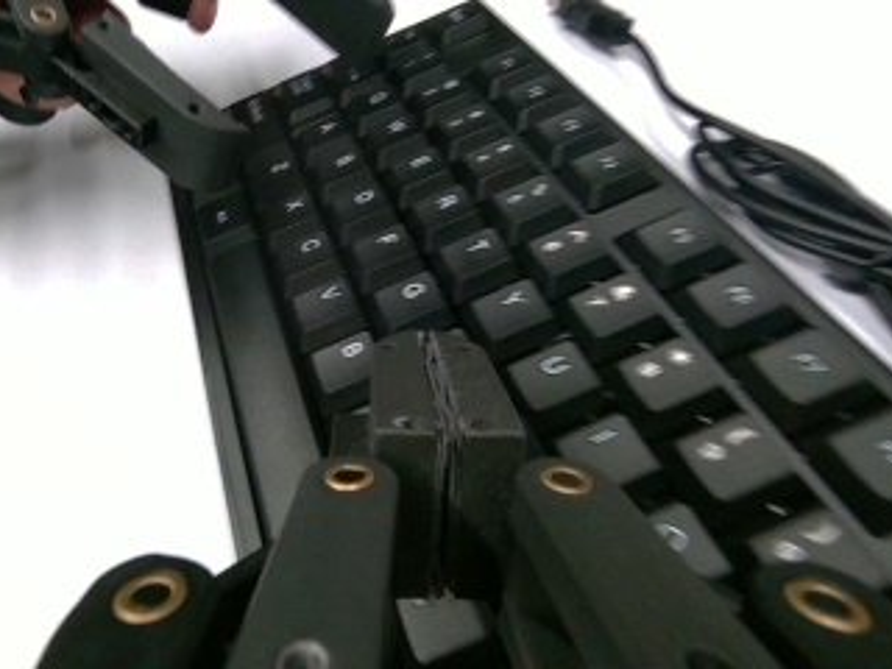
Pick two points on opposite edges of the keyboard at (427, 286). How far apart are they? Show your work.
Physical size ≈ 16.2 cm
Edges: (188, 253), (861, 346)
Size in pixels = √((861 − 188)² + (346 − 253)²) = 679 px
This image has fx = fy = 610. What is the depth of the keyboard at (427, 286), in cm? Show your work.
Depth = focal length × physical size / size in pixels = 610 × 16.2 / 679 = 14.6 cm
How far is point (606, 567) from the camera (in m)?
0.054
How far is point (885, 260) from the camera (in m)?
0.131
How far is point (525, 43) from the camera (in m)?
0.198
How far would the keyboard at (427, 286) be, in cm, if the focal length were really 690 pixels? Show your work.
Depth = focal length × physical size / size in pixels = 690 × 16.2 / 679 = 16.5 cm
